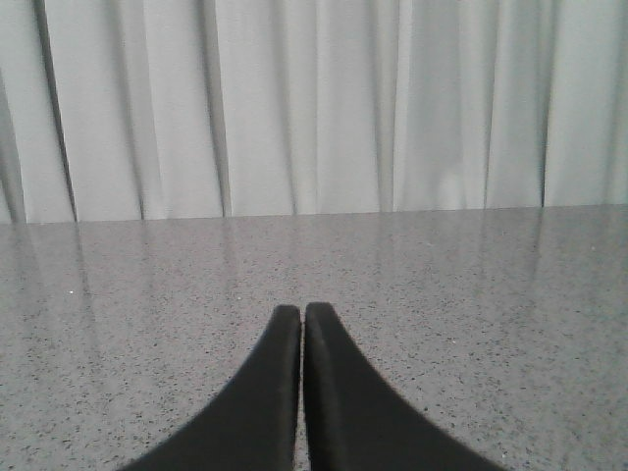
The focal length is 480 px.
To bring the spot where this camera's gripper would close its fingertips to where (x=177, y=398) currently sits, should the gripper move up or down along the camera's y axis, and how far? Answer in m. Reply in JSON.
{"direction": "down", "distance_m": 0.103}

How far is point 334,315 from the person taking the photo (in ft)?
0.354

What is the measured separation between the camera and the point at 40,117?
0.760 metres

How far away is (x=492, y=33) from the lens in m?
0.718

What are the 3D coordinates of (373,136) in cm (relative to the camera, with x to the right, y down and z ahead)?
(11.2, -11.8, 76.1)

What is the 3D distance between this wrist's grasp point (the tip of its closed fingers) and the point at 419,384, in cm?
26.0

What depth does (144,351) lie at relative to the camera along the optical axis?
1.340 feet

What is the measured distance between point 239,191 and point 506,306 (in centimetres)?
45.8

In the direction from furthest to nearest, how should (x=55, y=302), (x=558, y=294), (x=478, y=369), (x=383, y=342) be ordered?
(x=55, y=302), (x=558, y=294), (x=383, y=342), (x=478, y=369)

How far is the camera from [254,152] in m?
0.767

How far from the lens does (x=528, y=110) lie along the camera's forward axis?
29.36 inches

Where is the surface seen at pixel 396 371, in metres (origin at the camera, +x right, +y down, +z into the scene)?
(0.071, 0.120, 0.364)

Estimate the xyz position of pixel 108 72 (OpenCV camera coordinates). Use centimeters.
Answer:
(-29.8, -21.5, 75.0)

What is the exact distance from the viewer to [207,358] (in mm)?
394

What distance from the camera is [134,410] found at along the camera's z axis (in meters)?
0.335

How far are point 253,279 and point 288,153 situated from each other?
289 mm

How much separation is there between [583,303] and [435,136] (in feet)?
1.221

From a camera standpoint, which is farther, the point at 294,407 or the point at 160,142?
the point at 160,142

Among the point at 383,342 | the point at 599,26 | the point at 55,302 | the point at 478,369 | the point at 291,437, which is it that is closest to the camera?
the point at 291,437

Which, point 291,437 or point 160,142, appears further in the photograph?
point 160,142

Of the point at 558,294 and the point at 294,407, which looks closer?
the point at 294,407

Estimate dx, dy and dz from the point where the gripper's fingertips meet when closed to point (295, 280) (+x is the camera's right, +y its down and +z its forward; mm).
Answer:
(-7, 46, 418)

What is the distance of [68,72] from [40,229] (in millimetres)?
248

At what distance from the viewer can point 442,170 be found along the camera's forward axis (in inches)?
30.56

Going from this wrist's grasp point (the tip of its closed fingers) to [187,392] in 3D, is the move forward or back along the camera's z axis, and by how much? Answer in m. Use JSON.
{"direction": "forward", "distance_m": 0.231}

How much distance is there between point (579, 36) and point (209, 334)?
2.188 ft
